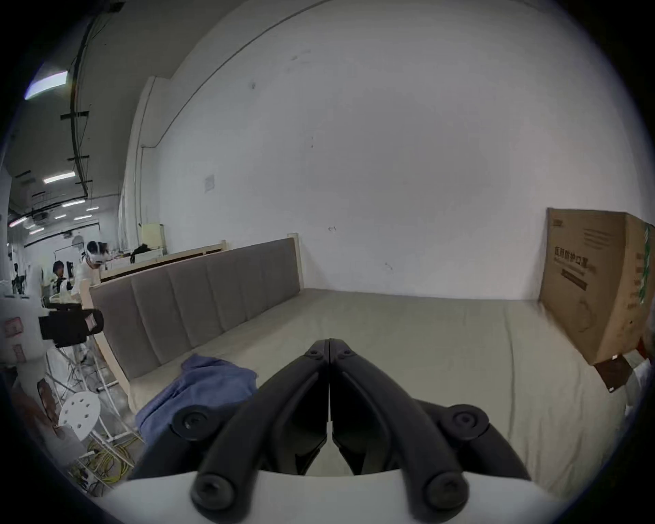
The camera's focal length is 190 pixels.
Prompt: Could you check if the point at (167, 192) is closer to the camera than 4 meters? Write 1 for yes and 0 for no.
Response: 1

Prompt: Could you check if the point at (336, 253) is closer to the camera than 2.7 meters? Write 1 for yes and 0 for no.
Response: 1

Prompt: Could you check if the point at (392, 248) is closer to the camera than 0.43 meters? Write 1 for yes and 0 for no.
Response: 0

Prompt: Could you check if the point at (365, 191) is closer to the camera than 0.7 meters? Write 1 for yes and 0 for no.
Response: 0

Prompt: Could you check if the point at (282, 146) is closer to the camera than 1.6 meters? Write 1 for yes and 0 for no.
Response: 1

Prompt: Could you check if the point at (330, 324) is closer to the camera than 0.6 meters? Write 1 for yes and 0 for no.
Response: 0

